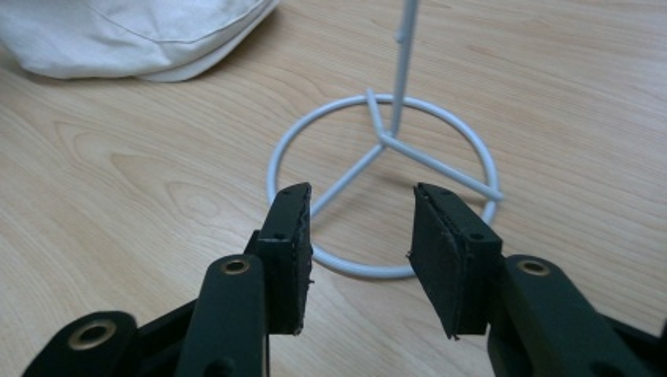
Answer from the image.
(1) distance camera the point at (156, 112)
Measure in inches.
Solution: 10.1 in
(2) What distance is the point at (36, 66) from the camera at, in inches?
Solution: 11.3 in
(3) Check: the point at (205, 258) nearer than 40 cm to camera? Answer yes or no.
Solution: yes
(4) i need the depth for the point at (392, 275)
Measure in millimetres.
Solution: 169 mm
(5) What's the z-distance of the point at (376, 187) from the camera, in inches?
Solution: 8.0 in
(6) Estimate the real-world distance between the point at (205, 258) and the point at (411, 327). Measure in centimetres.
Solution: 11.3 cm
